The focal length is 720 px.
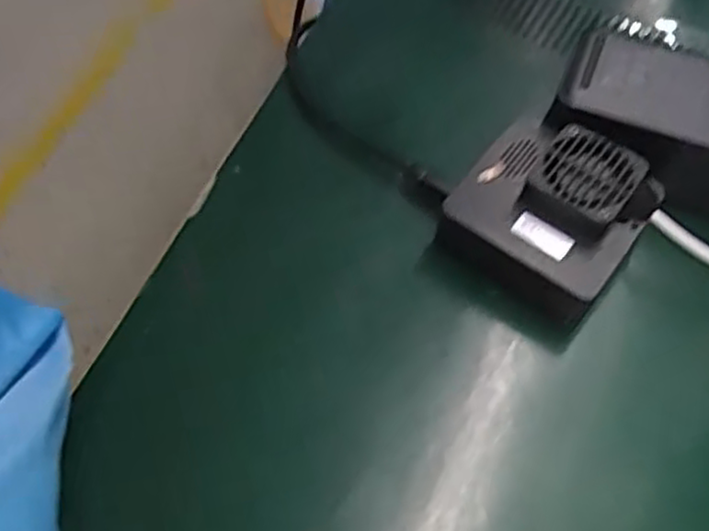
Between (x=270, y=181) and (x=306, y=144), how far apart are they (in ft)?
0.115

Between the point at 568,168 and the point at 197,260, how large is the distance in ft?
0.571

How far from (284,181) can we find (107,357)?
126 mm

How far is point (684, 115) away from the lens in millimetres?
337

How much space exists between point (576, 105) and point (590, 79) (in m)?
0.013

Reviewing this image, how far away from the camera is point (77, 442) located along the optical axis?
11.78 inches

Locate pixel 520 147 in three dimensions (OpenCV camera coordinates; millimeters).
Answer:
(76, -54, 335)

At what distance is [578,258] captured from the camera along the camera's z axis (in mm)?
311

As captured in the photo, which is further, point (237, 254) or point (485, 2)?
point (485, 2)

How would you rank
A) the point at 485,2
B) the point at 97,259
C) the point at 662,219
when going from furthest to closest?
the point at 97,259, the point at 485,2, the point at 662,219

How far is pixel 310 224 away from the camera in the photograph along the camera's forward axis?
0.363m

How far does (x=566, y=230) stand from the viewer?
0.314m

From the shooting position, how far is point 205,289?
336 millimetres

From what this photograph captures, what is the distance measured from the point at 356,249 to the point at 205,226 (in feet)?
0.247

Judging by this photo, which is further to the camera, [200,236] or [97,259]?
[97,259]

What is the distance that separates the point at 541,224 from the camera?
1.036 ft

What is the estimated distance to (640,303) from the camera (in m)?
0.334

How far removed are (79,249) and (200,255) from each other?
5.176ft

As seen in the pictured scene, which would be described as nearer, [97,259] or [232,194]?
[232,194]

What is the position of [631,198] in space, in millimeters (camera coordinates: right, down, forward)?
(118, -28, 313)

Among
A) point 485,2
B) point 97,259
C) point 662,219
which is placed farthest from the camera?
point 97,259

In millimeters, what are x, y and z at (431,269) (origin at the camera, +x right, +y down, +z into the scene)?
(37, 2, 345)

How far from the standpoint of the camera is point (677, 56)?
0.347m
